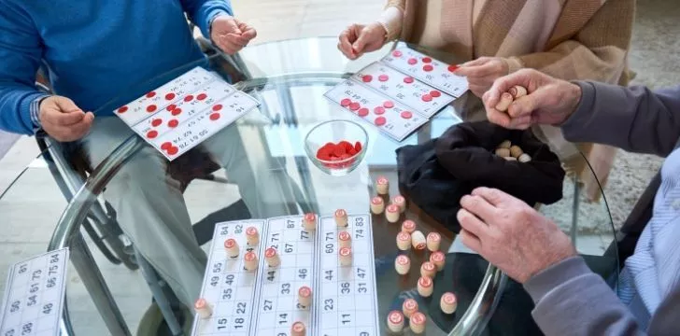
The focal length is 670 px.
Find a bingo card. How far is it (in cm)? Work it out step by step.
Location: (185, 111)
Edges: (127, 124), (252, 98)
Apparent span = sqrt((252 - 127)^2 + (124 - 98)^2) = 128 px
Actual span: about 23.5 cm
Depth = focal length * actual span / apparent span = 670 * 23.5 / 128 = 123.0 cm
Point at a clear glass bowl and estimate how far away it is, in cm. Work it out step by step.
Location: (334, 139)
Edges: (304, 150), (367, 142)
Apparent span = sqrt((367 - 304)^2 + (150 - 142)^2) = 64 px
Actual span: about 11.4 cm
Depth = focal length * actual span / apparent span = 670 * 11.4 / 64 = 119.3 cm
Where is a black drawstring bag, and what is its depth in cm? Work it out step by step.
Location: (476, 168)
Edges: (398, 172), (560, 164)
Apparent span = sqrt((560 - 398)^2 + (172 - 164)^2) = 162 px
Actual span: about 26.6 cm
Depth = focal length * actual span / apparent span = 670 * 26.6 / 162 = 110.0 cm
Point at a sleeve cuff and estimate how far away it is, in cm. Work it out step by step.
Location: (555, 277)
Edges: (527, 291), (585, 261)
Apparent span = sqrt((585 - 527)^2 + (291 - 261)^2) = 65 px
Actual span: about 8.7 cm
Depth = focal length * actual span / apparent span = 670 * 8.7 / 65 = 89.7 cm
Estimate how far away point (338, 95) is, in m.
1.250
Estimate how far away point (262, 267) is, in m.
1.010
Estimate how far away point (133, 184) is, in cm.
123.6
